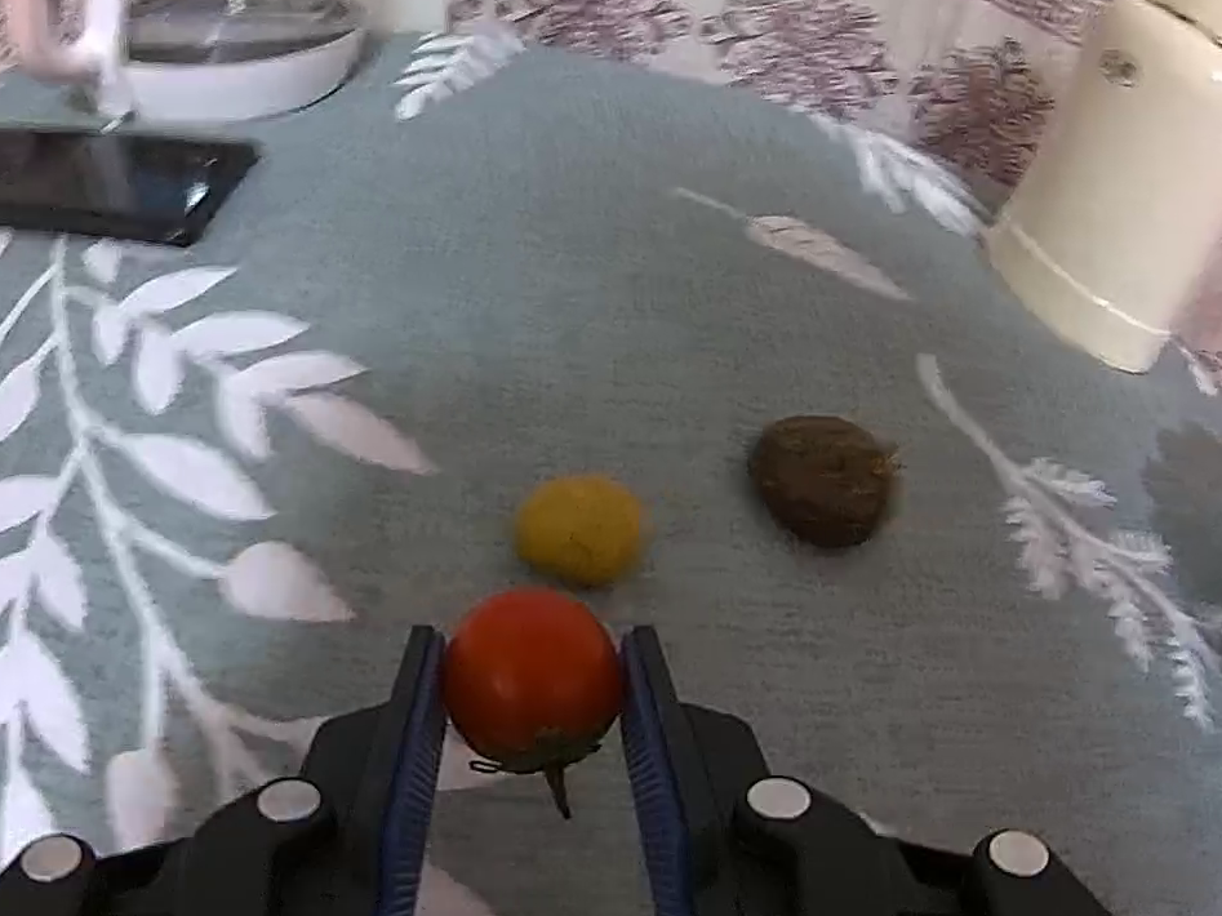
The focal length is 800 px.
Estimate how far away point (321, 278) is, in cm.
24.7
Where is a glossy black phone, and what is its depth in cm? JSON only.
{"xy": [58, 185], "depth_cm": 25.2}
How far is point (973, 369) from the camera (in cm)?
28.3
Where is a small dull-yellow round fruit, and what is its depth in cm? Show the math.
Pixel: (580, 528)
Edge pixels: (514, 532), (644, 532)
Span in pixels = 644 - 514 = 130 px
Actual span ≈ 2.9 cm
Distance = focal length · actual span / span in pixels = 800 · 2.9 / 130 = 17.8 cm
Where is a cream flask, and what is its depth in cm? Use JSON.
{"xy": [1151, 154], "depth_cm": 27.5}
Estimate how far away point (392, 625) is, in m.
0.16
